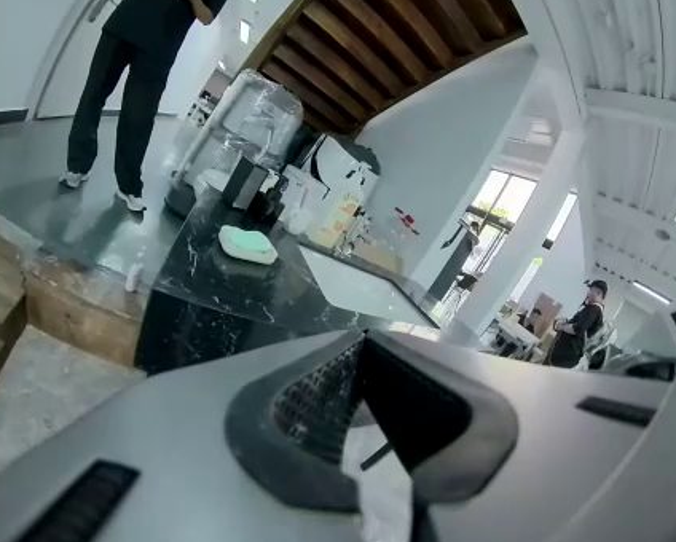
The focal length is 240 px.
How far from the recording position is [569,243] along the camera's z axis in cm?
403.8

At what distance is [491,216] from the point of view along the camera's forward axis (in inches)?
150.22

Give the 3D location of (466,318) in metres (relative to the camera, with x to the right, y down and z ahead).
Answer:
(1.060, 0.431, 1.886)

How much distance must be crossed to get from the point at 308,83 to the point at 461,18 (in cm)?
155.7

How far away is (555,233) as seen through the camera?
4159 mm

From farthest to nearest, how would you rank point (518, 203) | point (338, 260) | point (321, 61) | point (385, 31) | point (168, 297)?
point (518, 203)
point (321, 61)
point (385, 31)
point (338, 260)
point (168, 297)

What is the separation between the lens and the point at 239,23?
2.46 meters

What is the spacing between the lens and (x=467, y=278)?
332.2 cm

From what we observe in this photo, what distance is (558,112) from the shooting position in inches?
48.44

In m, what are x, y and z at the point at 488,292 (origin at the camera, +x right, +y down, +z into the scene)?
(1.217, 0.220, 1.775)

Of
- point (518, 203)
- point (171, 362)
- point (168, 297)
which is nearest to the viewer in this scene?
point (168, 297)

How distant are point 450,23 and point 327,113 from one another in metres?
1.58

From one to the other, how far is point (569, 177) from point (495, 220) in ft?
8.59

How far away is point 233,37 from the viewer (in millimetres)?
2640

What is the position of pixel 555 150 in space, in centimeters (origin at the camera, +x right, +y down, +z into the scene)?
(190.3, -96.3, 142.7)

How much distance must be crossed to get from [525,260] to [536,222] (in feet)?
1.09

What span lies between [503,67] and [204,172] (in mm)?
2137

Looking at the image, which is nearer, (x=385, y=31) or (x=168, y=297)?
(x=168, y=297)

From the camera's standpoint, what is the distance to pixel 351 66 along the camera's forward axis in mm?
1682

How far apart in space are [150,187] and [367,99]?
2040 millimetres

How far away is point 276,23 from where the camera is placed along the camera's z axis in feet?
4.84

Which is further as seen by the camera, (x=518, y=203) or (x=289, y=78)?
(x=518, y=203)

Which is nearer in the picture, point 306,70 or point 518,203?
point 306,70
